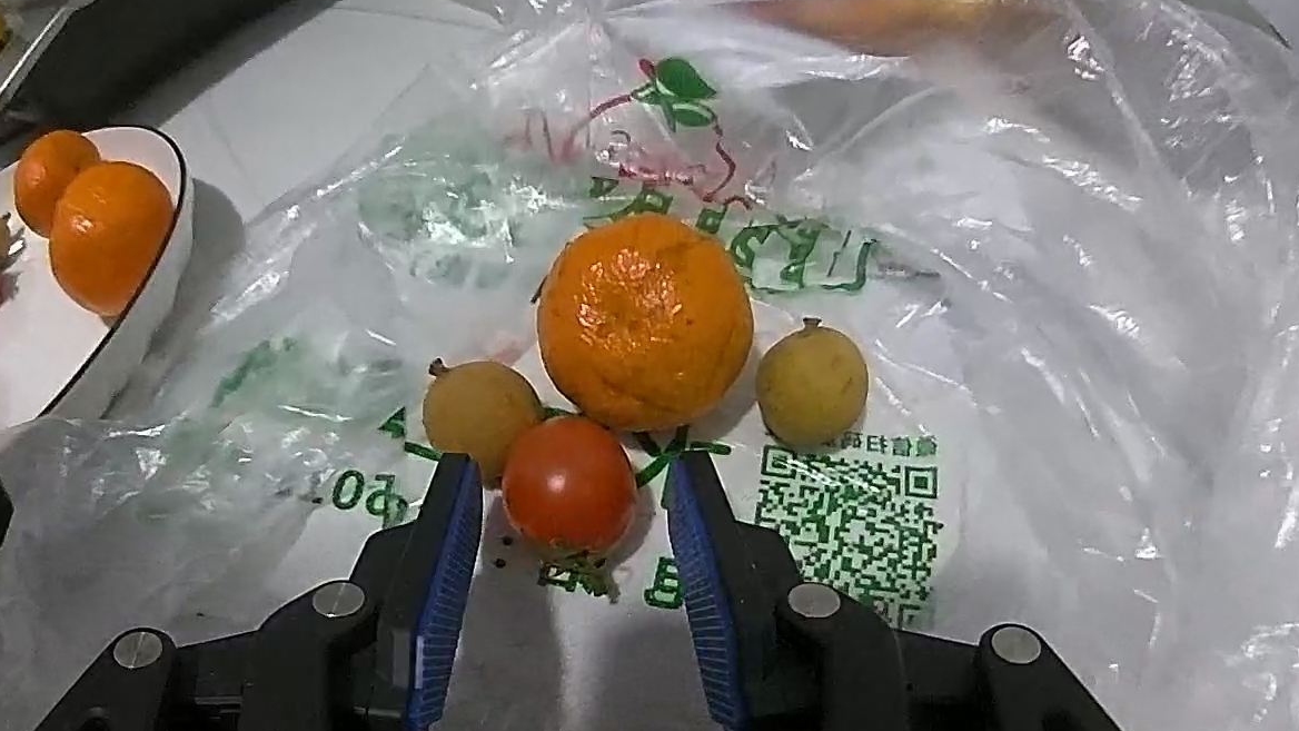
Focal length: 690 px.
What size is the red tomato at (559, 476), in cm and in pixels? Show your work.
Real span ≈ 2.8 cm
Opposite edges: (520, 433), (620, 544)
Apparent span = √((620 - 520)² + (544 - 433)²) = 149 px
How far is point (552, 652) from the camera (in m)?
0.12
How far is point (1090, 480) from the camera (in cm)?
11.9
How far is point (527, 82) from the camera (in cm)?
19.6
